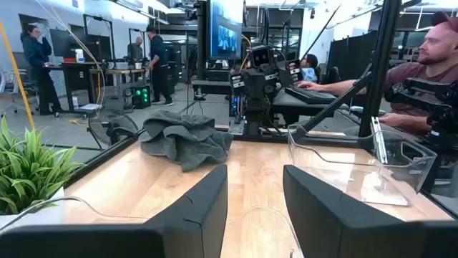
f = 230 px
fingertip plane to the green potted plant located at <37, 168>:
14.7 cm
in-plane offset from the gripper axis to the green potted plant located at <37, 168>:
24.4 cm to the left, 8.1 cm down
